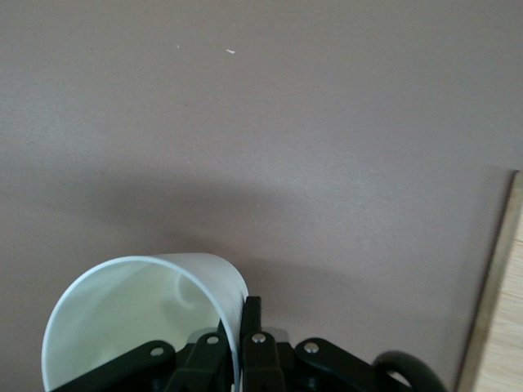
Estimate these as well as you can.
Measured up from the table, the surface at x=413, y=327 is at 0.000 m.
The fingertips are 0.066 m off the table.
